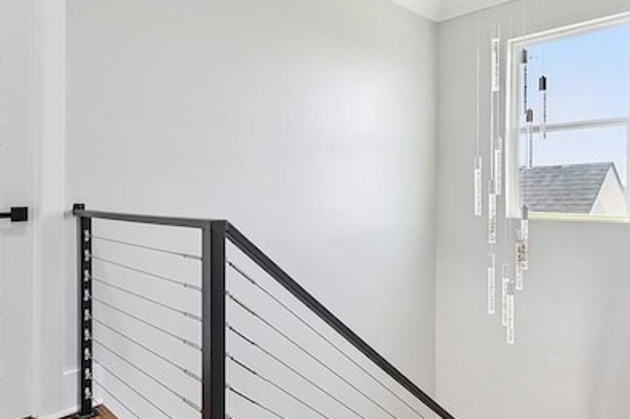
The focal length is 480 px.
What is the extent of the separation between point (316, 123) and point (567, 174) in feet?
5.59

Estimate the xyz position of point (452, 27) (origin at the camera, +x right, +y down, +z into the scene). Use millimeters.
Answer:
(1059, -1403, 3701)

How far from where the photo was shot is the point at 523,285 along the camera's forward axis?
3370mm

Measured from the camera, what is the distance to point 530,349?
3.35 metres

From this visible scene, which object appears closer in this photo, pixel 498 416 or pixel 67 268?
pixel 67 268

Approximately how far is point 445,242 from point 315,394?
1584 mm

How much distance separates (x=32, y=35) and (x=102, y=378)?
1434 millimetres

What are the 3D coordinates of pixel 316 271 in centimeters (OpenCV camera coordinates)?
(1, 38, 297)

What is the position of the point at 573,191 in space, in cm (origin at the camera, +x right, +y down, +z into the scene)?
(169, -12, 316)

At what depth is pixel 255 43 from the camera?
2.57 metres

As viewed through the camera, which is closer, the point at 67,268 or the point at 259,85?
the point at 67,268

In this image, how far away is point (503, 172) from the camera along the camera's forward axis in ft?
11.5

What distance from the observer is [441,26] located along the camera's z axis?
12.4 ft

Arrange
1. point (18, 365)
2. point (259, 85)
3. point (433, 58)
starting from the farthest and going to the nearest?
point (433, 58) > point (259, 85) > point (18, 365)

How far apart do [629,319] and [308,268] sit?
196 cm

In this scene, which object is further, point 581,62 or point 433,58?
point 433,58

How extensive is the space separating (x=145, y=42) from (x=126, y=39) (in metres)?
0.09

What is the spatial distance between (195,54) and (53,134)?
765 millimetres

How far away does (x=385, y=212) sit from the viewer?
3445mm

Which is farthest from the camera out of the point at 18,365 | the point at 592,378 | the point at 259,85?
the point at 592,378

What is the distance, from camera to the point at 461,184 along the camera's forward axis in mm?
3716

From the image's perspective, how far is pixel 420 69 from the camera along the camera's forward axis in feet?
12.0

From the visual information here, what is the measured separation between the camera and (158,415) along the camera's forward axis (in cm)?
223
